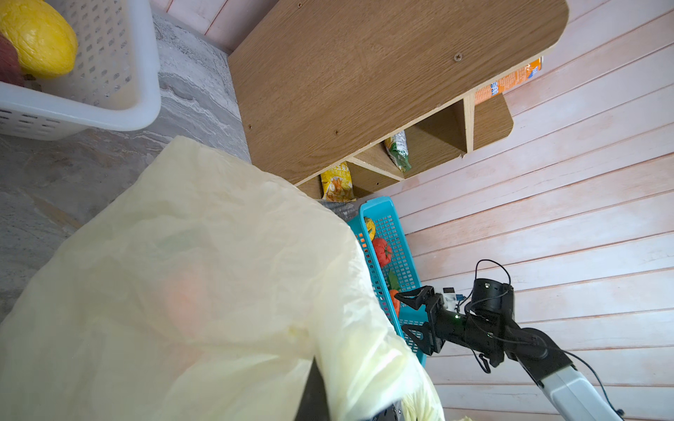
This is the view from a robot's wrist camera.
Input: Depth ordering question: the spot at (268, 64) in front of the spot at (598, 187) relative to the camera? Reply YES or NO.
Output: YES
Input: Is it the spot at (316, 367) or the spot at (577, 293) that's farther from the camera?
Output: The spot at (577, 293) is further away.
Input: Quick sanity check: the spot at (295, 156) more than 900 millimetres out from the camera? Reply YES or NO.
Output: NO
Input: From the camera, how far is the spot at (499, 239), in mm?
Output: Looks like 614 millimetres.
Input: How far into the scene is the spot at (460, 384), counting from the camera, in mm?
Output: That's 682 millimetres.
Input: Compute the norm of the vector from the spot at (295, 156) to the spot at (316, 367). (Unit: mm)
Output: Roughly 315 millimetres in a straight line.
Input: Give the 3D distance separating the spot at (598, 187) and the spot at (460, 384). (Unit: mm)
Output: 581 millimetres
